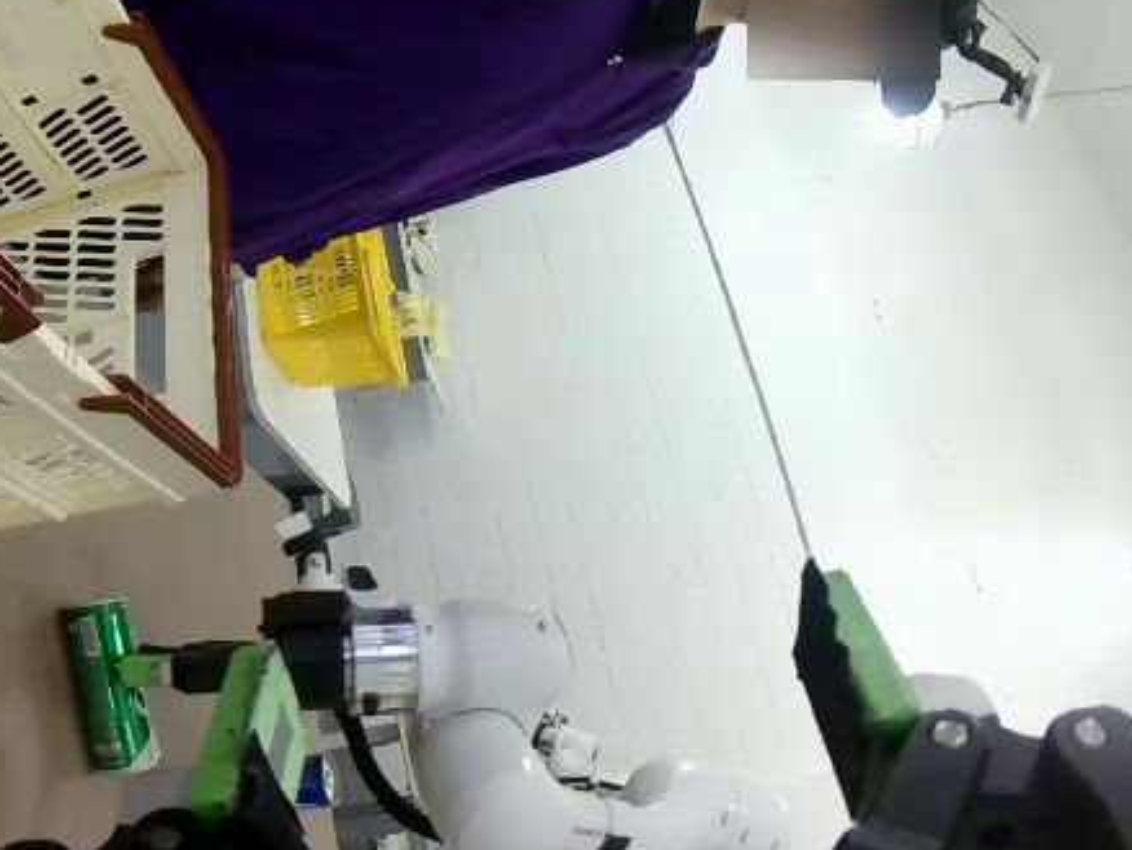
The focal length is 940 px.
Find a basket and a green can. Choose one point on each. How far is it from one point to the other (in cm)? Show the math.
Basket: at (329, 306), depth ~ 143.9 cm
Green can: at (99, 629), depth ~ 65.4 cm
Offset in the image plane ~ 31.8 cm
Depth offset = 143.9 - 65.4 = 78.5 cm
Straight-line distance = sqrt(offset in the image plane**2 + depth offset**2) = sqrt(31.8**2 + 78.5**2) = 84.7 cm
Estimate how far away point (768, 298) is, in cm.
469.2
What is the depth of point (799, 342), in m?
4.588
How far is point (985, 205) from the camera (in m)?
4.580
